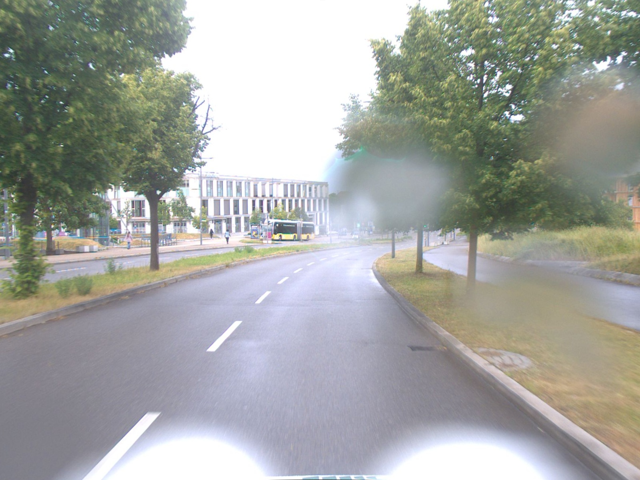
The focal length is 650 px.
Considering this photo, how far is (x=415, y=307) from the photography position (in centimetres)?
1312

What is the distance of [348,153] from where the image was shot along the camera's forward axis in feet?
76.1

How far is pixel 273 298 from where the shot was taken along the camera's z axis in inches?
613

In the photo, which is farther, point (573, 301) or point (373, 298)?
point (373, 298)

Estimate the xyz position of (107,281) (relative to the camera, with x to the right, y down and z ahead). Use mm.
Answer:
(-6189, 1156, 18806)

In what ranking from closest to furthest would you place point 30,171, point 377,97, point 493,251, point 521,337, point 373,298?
point 521,337
point 30,171
point 377,97
point 373,298
point 493,251

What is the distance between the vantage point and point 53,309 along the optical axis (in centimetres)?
1183

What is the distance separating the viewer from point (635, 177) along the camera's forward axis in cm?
1643

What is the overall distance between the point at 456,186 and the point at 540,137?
1934mm

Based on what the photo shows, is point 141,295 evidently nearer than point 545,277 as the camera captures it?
Yes

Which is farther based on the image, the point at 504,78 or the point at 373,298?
the point at 373,298

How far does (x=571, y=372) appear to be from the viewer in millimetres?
6868

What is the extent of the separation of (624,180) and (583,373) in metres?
11.3

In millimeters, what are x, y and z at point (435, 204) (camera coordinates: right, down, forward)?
(2262, -665, 12719)

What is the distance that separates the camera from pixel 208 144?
24.5 m

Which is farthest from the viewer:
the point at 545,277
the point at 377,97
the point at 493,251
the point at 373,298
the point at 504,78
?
the point at 493,251

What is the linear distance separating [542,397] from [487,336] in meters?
3.52

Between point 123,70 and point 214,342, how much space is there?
5890 mm

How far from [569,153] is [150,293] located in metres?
10.5

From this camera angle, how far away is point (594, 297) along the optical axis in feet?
44.7

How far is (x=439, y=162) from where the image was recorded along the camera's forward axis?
11472 mm

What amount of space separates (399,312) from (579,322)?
406 cm

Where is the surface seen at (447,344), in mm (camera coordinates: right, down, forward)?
(1855, 1446, 9411)
